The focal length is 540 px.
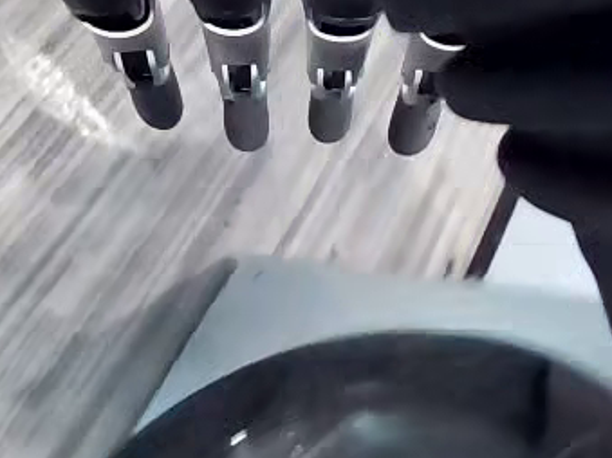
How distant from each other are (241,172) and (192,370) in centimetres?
28.1

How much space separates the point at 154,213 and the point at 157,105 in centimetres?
58.2

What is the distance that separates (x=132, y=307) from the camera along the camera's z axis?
71.8 centimetres

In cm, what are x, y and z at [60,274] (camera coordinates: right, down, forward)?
(-28.5, 5.2, 66.5)

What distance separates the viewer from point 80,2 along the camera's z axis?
11.2 cm

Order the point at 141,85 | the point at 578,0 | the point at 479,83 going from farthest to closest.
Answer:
1. the point at 141,85
2. the point at 479,83
3. the point at 578,0

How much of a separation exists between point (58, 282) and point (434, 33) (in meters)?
0.672

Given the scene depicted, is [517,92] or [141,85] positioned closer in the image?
[517,92]

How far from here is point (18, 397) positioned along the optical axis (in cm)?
64.7

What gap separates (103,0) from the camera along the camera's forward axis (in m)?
0.109

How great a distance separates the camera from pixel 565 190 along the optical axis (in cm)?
6.6

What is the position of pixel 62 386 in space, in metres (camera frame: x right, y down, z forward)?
(-0.284, 0.183, 0.674)

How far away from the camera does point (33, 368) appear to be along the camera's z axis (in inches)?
25.74

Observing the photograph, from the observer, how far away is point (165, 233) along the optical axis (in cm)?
73.8

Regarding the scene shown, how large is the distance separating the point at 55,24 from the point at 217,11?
612 millimetres

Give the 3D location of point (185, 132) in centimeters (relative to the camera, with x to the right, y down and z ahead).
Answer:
(-16.3, -13.2, 74.6)

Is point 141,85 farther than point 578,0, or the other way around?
point 141,85

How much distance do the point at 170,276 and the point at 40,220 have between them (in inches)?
6.78

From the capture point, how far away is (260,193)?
82.4 centimetres

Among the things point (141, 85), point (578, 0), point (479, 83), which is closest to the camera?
point (578, 0)

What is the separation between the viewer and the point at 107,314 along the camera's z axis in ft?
2.296
